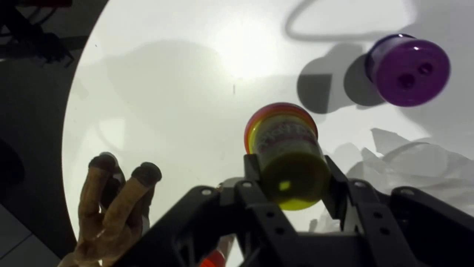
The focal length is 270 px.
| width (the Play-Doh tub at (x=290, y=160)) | 3.8 centimeters |
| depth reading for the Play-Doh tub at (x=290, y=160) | 14.4 centimeters |
